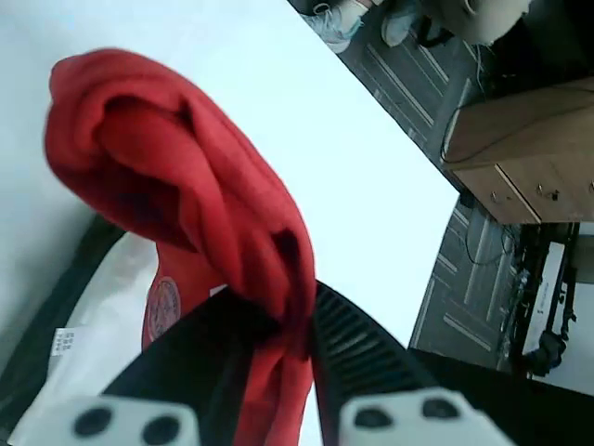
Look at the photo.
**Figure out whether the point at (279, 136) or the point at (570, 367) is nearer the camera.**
point at (279, 136)

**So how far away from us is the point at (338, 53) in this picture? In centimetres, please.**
141.3

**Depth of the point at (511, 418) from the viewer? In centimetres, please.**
113.2

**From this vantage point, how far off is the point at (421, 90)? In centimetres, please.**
170.2

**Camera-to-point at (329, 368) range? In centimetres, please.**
9.4

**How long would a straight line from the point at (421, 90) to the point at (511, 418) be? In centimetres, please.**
121.1

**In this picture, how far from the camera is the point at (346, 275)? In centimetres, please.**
42.3

